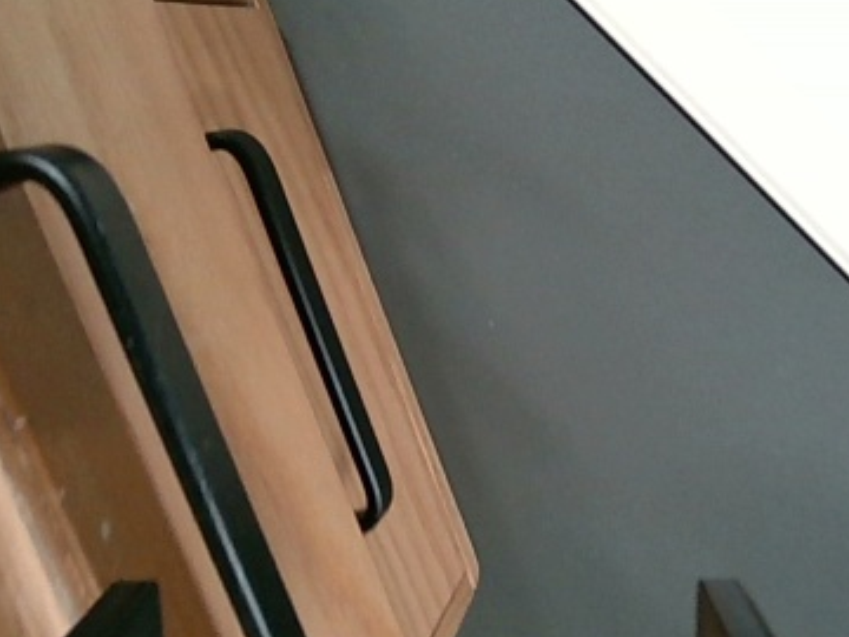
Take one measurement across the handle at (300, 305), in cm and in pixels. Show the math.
Real size ≈ 15.9 cm
Edges: (231, 130), (383, 511)
Apparent size = √((383 − 231)² + (511 − 130)²) = 410 px
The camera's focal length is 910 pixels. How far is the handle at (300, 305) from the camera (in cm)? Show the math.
Distance = focal length × real size ÷ apparent size = 910 × 15.9 ÷ 410 = 35.3 cm
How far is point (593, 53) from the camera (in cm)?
42.4
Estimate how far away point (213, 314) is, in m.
0.279
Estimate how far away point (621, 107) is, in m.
0.428
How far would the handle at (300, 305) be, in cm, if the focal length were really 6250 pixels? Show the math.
Distance = focal length × real size ÷ apparent size = 6250 × 15.9 ÷ 410 = 242.4 cm
